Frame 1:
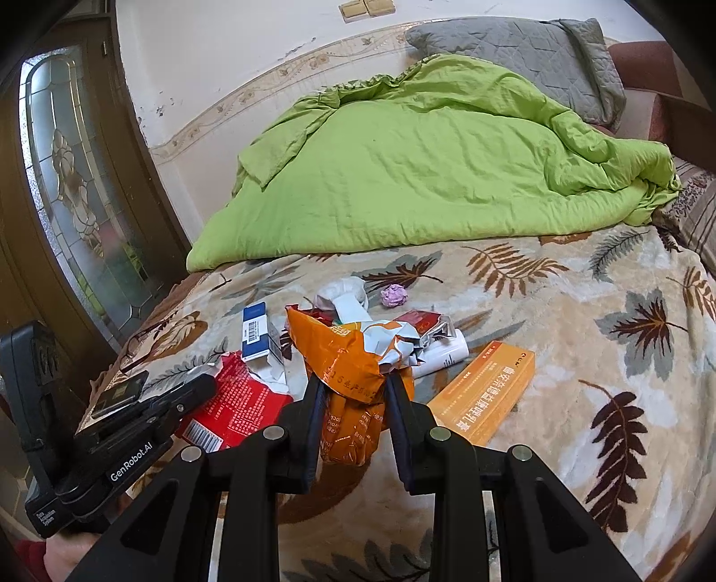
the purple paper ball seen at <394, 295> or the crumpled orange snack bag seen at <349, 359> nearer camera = crumpled orange snack bag
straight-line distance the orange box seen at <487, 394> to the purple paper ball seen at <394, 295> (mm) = 177
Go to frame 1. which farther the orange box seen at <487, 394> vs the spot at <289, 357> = spot at <289, 357>
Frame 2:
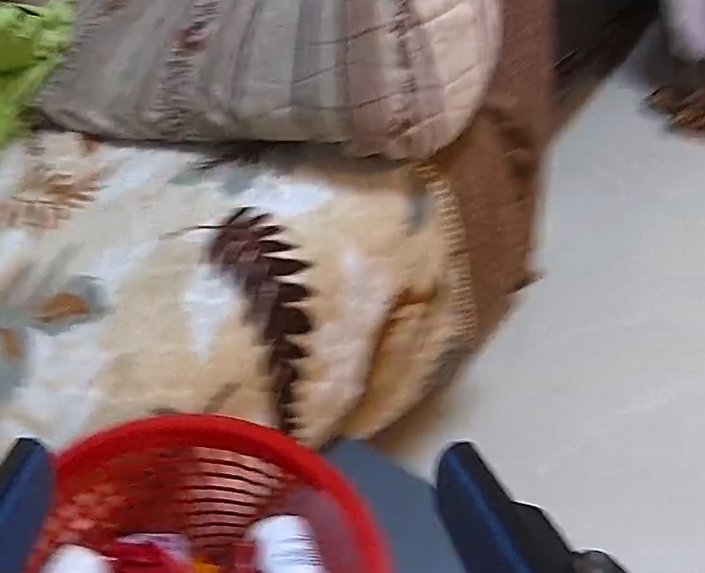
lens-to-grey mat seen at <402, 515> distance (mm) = 407
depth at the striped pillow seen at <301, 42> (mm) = 415
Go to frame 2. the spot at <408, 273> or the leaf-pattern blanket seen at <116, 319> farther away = spot at <408, 273>
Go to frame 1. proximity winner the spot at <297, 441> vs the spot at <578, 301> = spot at <297, 441>
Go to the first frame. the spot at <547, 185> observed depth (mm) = 419
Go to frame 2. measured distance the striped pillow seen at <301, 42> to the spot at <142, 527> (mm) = 365
